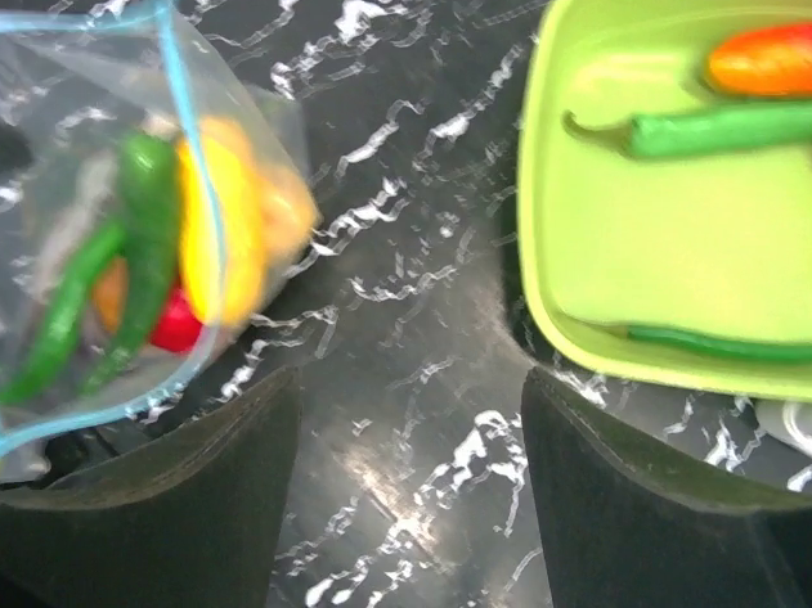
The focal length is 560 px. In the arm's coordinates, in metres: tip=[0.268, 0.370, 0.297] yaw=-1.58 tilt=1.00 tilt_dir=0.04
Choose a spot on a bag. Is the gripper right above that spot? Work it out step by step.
Bag: pixel (92, 264)
Where the gripper would land: (437, 377)
Error right in the picture ≈ -0.176 m
Error up in the picture ≈ 0.059 m
Picture right, in the arm's axes = (cos(yaw), sin(yaw)) = (cos(-1.58), sin(-1.58)) = (-0.009, -1.000)
Picture up, in the arm's axes = (-sin(yaw), cos(yaw)) = (1.000, -0.009)
Move = error right · picture right + error up · picture up = -0.176 · (-0.009, -1.000) + 0.059 · (1.000, -0.009) = (0.061, 0.175) m
New position = tip + move = (0.268, 0.370) + (0.061, 0.175) = (0.329, 0.545) m
Distance to move = √(0.061² + 0.175²) = 0.185 m
Lined up (within 0.02 m)? 0.185 ≥ 0.02, so no
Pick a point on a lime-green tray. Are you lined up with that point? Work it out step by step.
Lime-green tray: pixel (686, 244)
Where the gripper would land: (437, 377)
Error right in the picture ≈ 0.189 m
Error up in the picture ≈ 0.099 m
Picture right, in the arm's axes = (cos(yaw), sin(yaw)) = (cos(-1.58), sin(-1.58)) = (-0.009, -1.000)
Picture up, in the arm's axes = (-sin(yaw), cos(yaw)) = (1.000, -0.009)
Move = error right · picture right + error up · picture up = 0.189 · (-0.009, -1.000) + 0.099 · (1.000, -0.009) = (0.097, -0.190) m
New position = tip + move = (0.268, 0.370) + (0.097, -0.190) = (0.365, 0.180) m
Distance to move = √(0.097² + (-0.190)²) = 0.213 m
Lined up (within 0.02 m)? 0.213 ≥ 0.02, so no
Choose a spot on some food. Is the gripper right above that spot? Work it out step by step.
Food: pixel (799, 58)
Where the gripper would land: (437, 377)
Error right in the picture ≈ 0.250 m
Error up in the picture ≈ 0.213 m
Picture right, in the arm's axes = (cos(yaw), sin(yaw)) = (cos(-1.58), sin(-1.58)) = (-0.009, -1.000)
Picture up, in the arm's axes = (-sin(yaw), cos(yaw)) = (1.000, -0.009)
Move = error right · picture right + error up · picture up = 0.250 · (-0.009, -1.000) + 0.213 · (1.000, -0.009) = (0.211, -0.252) m
New position = tip + move = (0.268, 0.370) + (0.211, -0.252) = (0.479, 0.118) m
Distance to move = √(0.211² + (-0.252)²) = 0.329 m
Lined up (within 0.02 m)? 0.329 ≥ 0.02, so no
